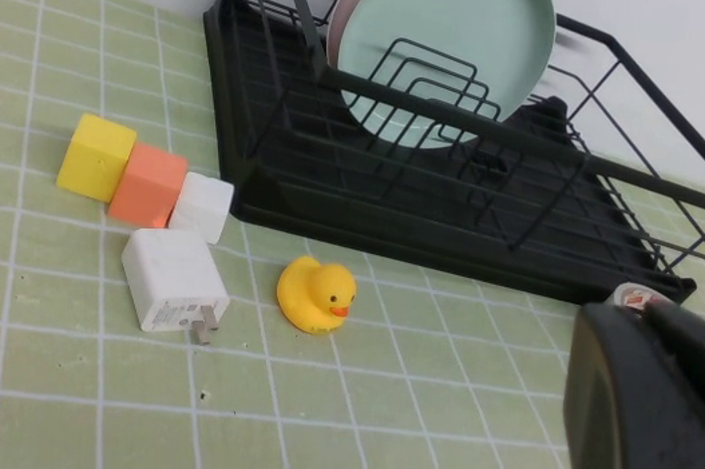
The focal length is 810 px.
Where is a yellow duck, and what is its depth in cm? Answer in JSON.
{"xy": [315, 291], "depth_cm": 48.9}
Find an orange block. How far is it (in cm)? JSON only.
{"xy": [151, 182], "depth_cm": 49.1}
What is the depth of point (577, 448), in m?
0.108
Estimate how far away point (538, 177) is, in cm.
82.6
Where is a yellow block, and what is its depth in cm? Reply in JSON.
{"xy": [101, 147], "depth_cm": 49.3}
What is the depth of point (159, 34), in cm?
71.7
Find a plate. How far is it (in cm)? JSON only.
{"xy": [472, 2], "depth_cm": 69.5}
